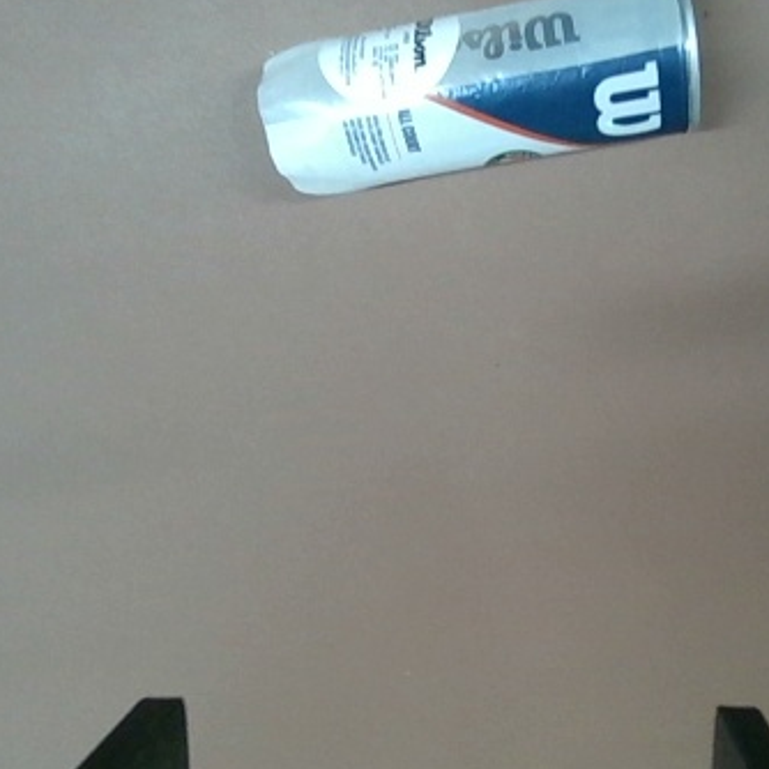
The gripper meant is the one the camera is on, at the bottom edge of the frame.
Query: What left/right and up/down correction puts the can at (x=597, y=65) dead ahead of the jaws? Use cm.
Result: 5.0 centimetres right / 20.2 centimetres up
Query: How far forward along the tool axis does the can sit relative to the gripper's fingertips? Use cm.
Result: 26.2 centimetres
